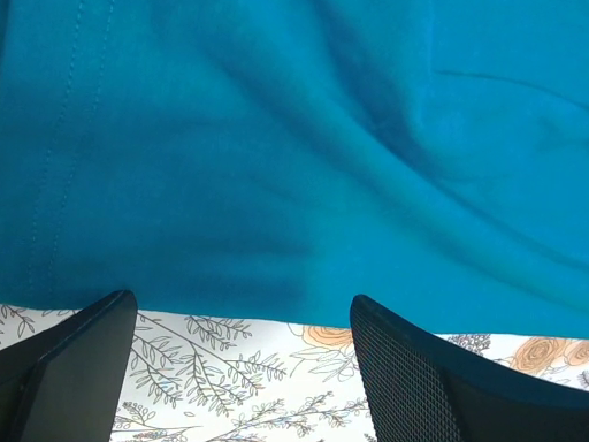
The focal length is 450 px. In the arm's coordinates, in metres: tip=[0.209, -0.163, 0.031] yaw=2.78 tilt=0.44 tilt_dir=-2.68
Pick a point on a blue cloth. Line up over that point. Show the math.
Blue cloth: pixel (276, 144)
Spot straight below the gripper: (225, 275)
Offset right in the picture ≈ 0.016 m
Offset up in the picture ≈ 0.047 m
Picture right, in the arm's axes = (cos(yaw), sin(yaw)) = (cos(2.78), sin(2.78)) = (-0.935, 0.354)
Picture up, in the arm's axes = (-sin(yaw), cos(yaw)) = (-0.354, -0.935)
Move = offset right × picture right + offset up × picture up = 0.016 × (-0.935, 0.354) + 0.047 × (-0.354, -0.935) = (-0.032, -0.038) m
New position = tip + move = (0.209, -0.163) + (-0.032, -0.038) = (0.177, -0.201) m
Distance to move = √((-0.032)² + (-0.038)²) = 0.050 m
Lined up before moving (within 0.02 m)? 0.050 ≥ 0.02, so no
